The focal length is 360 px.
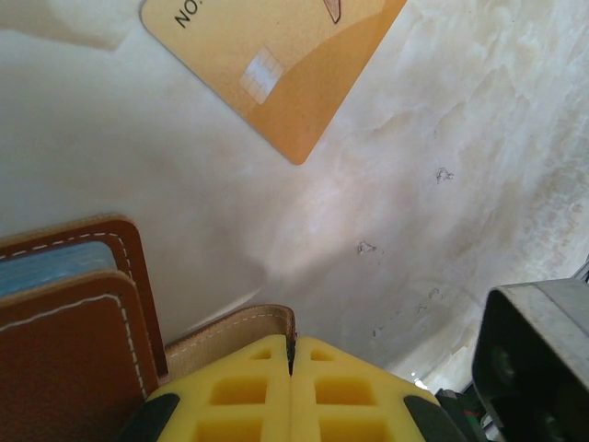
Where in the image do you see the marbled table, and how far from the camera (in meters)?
(433, 166), 0.150 meters

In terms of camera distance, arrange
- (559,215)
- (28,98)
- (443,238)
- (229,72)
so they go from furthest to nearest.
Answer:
(559,215) > (443,238) > (229,72) > (28,98)

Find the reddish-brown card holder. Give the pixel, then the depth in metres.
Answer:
[64, 359], 0.056 metres

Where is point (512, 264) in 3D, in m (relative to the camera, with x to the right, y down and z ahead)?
(0.171, 0.031, 0.275)

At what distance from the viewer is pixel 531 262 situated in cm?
31.1

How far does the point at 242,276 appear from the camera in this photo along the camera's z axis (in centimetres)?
10.5

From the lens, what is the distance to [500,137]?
0.18m

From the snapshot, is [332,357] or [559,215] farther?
[559,215]

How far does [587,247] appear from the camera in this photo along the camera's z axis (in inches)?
18.28

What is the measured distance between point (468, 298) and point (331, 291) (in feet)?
0.49

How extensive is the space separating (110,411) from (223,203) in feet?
0.17

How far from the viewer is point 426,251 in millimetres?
174

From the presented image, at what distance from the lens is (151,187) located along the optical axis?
79mm

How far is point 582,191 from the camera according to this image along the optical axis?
0.34 meters

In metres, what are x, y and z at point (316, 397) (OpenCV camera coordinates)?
(0.005, 0.031, 0.064)

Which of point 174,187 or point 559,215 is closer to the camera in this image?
point 174,187

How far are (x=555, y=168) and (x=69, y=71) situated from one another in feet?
0.99

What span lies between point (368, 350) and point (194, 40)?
0.496 ft

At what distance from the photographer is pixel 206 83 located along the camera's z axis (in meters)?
0.08

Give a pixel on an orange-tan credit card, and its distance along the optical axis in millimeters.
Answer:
[276,64], 88 millimeters
